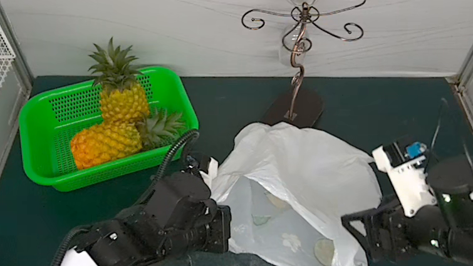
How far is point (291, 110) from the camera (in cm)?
112.4
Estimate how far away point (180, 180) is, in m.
0.582
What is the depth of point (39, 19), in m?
1.110
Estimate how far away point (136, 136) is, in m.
1.006
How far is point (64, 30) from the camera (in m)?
1.134
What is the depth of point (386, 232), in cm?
55.1
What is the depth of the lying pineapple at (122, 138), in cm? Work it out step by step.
Real size ≈ 22.3 cm
Edge pixels: (70, 151), (173, 126)
Apparent size = sqrt((173 - 70)^2 + (151 - 126)^2) = 106 px
Focal length ≈ 460 px
Depth = focal length * real size / apparent size = 460 * 22.3 / 106 = 96.8 cm
